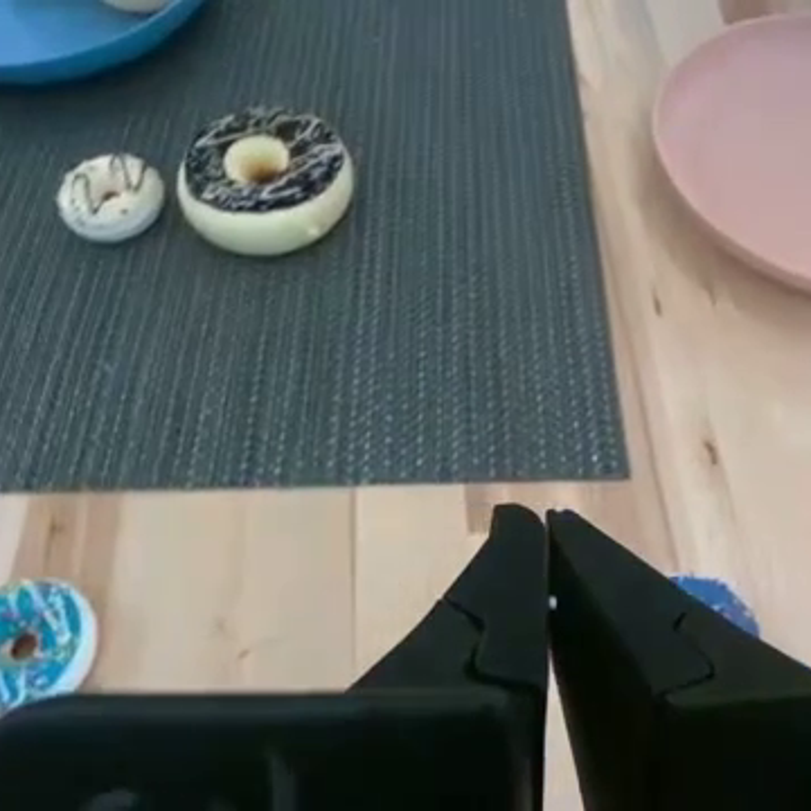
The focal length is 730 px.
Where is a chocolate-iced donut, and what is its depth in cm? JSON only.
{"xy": [269, 176], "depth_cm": 34.8}
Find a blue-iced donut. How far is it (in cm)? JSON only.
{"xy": [23, 643], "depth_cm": 24.9}
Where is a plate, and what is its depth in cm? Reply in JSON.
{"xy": [803, 100], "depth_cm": 39.4}
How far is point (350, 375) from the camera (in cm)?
32.0
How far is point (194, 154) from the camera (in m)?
0.346
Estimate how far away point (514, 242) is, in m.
0.356
